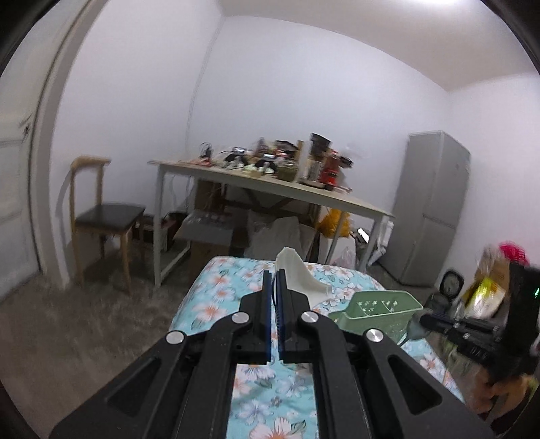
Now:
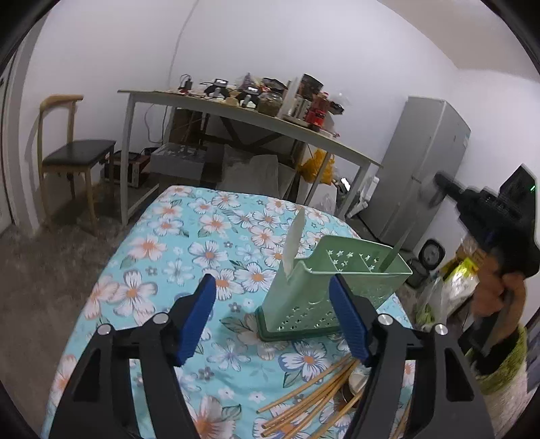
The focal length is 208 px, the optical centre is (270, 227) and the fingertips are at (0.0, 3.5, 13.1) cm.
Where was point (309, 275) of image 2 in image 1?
[348, 321]
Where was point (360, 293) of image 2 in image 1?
[385, 329]
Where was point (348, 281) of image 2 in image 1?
[375, 321]
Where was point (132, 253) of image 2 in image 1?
[199, 317]
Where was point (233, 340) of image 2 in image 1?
[293, 376]
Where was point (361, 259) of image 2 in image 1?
[383, 304]
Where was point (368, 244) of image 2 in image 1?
[387, 292]
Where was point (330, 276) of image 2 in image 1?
[363, 319]
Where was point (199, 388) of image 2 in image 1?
[272, 413]
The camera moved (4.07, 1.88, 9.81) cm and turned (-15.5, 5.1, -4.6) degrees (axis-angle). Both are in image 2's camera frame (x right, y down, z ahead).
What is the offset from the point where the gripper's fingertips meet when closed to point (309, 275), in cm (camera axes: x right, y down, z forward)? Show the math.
In image 1: (348, 321)
Lens distortion: too large to triangulate
Depth ≈ 18.5 cm
Right of the camera ≈ 3.6 cm
Down from the camera ≈ 4.4 cm
From the fingertips = (right, down, depth) - fingertips = (3.6, 4.4, 18.5) - (0.0, 3.5, 13.1) = (3.6, 0.9, 5.4) cm
Would closing now pinch that exact spot? no
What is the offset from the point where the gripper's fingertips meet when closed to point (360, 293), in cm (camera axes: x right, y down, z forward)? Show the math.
In image 1: (385, 329)
Lens distortion: too large to triangulate
Depth ≈ 23.3 cm
Right of the camera ≈ 11.3 cm
Down from the camera ≈ 8.2 cm
From the fingertips = (right, down, depth) - fingertips = (11.3, 8.2, 23.3) - (0.0, 3.5, 13.1) = (11.3, 4.7, 10.2) cm
Would closing now pinch that exact spot? no
